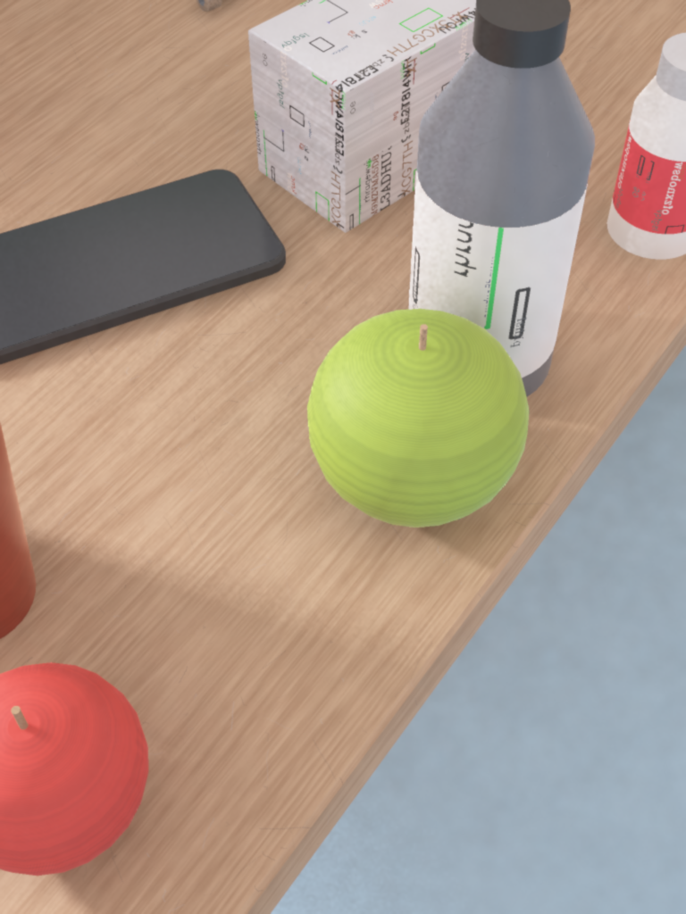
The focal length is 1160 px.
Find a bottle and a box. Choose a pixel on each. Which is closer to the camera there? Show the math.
Bottle: pixel (504, 184), depth ≈ 38.8 cm
Box: pixel (352, 96), depth ≈ 48.7 cm
Depths: 38.8 < 48.7
Closer: bottle
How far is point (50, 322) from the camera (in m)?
0.497
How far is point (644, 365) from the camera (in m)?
0.492
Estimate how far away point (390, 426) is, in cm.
38.9
